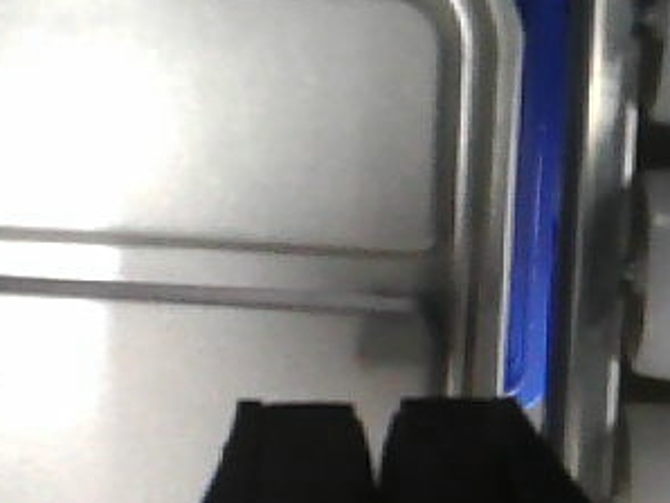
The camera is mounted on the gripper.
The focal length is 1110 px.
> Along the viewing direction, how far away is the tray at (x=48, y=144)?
It's 5.4 inches away.
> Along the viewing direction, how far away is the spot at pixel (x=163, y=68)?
It's 5.3 inches away.
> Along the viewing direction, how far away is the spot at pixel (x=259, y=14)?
It's 5.3 inches away.
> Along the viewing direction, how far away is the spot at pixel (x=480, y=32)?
It's 5.3 inches away.
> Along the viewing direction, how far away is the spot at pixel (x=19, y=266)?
It's 5.6 inches away.
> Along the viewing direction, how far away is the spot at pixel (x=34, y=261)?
It's 5.5 inches away.
